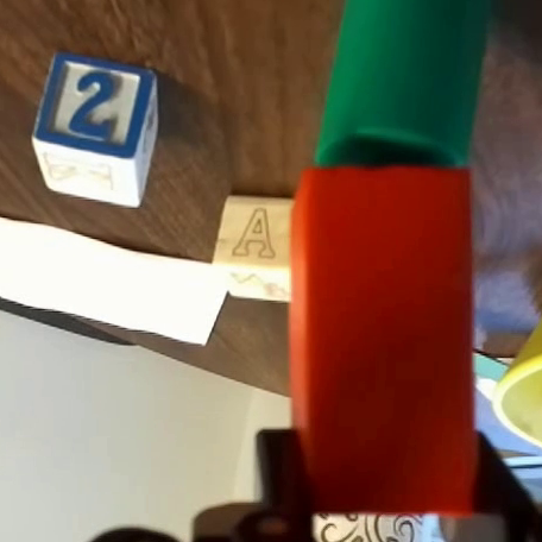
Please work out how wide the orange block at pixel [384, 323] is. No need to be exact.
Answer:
3 centimeters
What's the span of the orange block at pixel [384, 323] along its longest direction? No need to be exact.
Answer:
6 centimeters
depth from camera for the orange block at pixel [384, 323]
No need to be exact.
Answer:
15 centimeters
